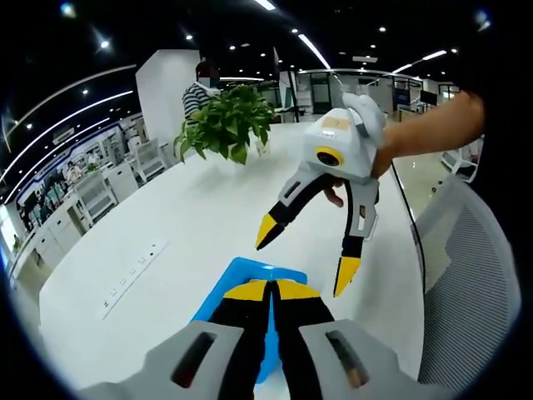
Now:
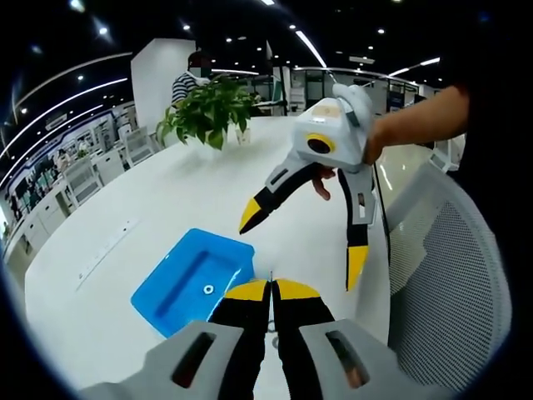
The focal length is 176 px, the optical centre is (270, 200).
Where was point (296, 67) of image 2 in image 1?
[300, 70]
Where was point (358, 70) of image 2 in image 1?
[362, 69]
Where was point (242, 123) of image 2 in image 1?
[264, 136]
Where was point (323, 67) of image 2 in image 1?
[327, 69]
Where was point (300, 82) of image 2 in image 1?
[305, 86]
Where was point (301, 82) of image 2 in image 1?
[306, 85]
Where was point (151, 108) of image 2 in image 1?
[161, 120]
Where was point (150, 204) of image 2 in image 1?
[175, 225]
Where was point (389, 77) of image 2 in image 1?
[393, 75]
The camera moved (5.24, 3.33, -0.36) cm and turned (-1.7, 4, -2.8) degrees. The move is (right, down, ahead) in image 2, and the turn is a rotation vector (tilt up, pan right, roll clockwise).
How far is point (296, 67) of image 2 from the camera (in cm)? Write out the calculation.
Match in image 1: (300, 70)
Lens distortion: too large to triangulate
Depth by eye ≈ 451.1 cm
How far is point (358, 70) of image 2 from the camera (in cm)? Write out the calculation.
Match in image 1: (362, 69)
Lens distortion: too large to triangulate
Depth by eye ≈ 409.7 cm
